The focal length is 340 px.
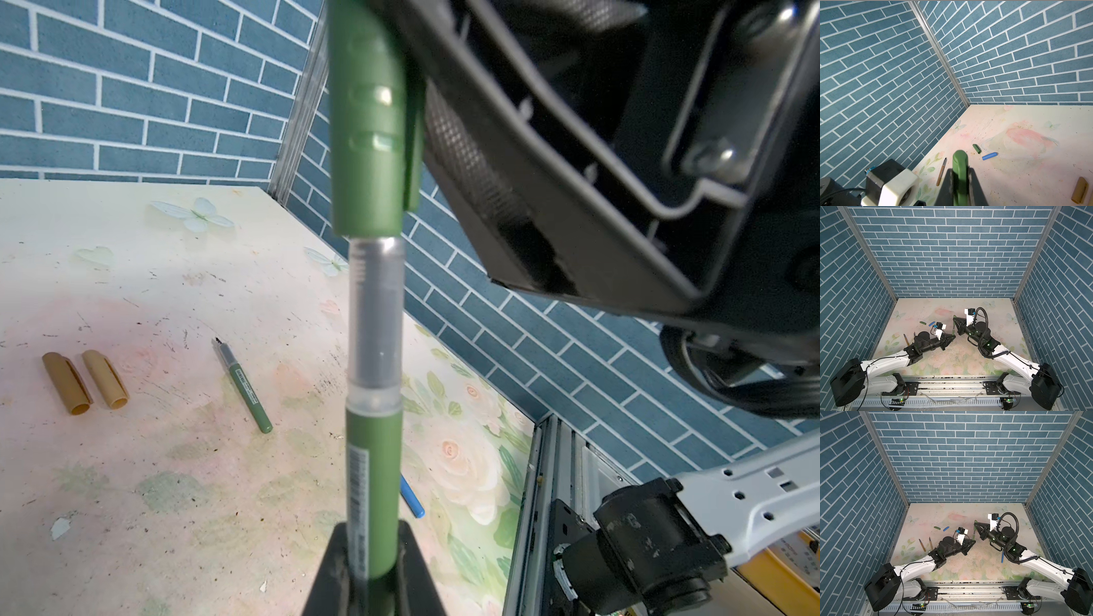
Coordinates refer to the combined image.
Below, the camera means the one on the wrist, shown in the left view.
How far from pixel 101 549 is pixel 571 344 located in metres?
0.665

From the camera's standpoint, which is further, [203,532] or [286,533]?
[286,533]

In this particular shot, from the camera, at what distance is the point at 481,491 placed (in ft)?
1.398

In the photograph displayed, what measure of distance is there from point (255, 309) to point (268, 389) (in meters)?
0.127

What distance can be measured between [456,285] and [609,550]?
0.448 metres

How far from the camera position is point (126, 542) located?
0.202 metres

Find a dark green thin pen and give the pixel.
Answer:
(372, 480)

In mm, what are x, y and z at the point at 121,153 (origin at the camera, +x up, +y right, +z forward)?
(210, -422, 473)

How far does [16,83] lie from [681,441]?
1.015 m

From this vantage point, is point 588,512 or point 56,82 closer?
point 56,82

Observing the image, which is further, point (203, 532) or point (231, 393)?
point (231, 393)

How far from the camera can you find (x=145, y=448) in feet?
0.819

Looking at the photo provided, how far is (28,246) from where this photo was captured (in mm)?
323

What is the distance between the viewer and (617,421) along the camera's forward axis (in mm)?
645

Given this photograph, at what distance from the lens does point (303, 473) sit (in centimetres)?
31.0

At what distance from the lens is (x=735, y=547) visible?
0.287m

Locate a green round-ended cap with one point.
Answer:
[365,134]

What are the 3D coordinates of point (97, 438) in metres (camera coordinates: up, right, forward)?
(-0.094, -0.245, 0.236)

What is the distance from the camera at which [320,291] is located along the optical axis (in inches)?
22.00
